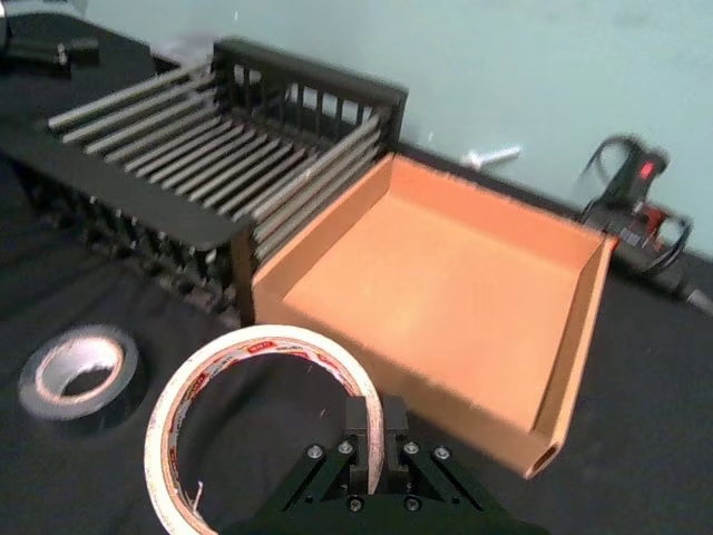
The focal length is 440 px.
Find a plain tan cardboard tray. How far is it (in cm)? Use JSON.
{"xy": [461, 292], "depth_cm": 34.3}
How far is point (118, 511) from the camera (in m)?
0.215
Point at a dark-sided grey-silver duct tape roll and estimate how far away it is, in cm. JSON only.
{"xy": [95, 356], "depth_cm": 26.5}
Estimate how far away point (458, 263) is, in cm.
36.8
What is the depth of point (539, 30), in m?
0.385
